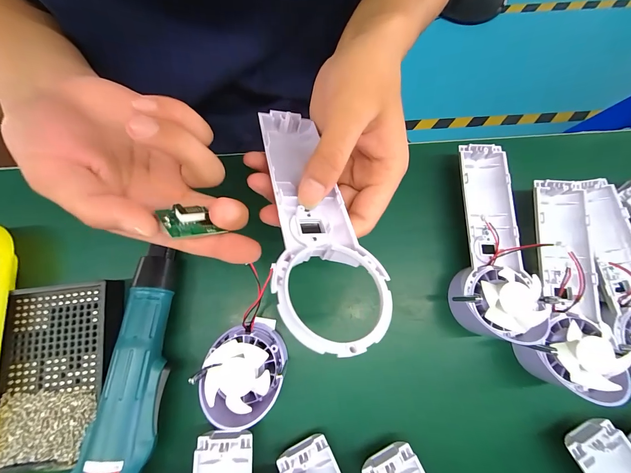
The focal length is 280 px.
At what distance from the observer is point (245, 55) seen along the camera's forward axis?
287 millimetres

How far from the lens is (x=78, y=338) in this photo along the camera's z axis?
0.784ft

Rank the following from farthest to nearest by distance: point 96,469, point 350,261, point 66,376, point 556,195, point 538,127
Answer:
1. point 538,127
2. point 556,195
3. point 66,376
4. point 96,469
5. point 350,261

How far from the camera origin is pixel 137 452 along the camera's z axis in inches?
7.88

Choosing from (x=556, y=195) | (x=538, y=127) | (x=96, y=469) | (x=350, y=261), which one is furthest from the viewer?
(x=538, y=127)

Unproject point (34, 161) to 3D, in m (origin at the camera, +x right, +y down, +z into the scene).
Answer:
(-0.141, -0.037, 0.141)

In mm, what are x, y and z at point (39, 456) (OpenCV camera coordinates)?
(-206, 164, 211)

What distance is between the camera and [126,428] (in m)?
0.202

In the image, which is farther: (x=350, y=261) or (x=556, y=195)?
(x=556, y=195)

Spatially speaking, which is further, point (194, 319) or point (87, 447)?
point (194, 319)

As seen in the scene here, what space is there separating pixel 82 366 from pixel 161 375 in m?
0.073

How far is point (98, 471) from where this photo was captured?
18.7 centimetres

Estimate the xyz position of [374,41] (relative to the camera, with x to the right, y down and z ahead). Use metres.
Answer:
(0.036, -0.119, 0.172)

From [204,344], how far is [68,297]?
123 mm

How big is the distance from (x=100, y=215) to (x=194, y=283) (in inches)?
5.52

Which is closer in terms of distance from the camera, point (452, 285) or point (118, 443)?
point (118, 443)

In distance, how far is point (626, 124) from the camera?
909 millimetres

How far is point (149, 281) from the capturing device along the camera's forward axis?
0.238 metres

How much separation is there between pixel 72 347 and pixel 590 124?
1.458 meters

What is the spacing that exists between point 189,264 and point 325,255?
0.163 meters

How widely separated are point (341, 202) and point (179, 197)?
0.336 feet

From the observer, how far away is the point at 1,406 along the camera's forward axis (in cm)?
22.1

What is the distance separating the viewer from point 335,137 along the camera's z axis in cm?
15.9
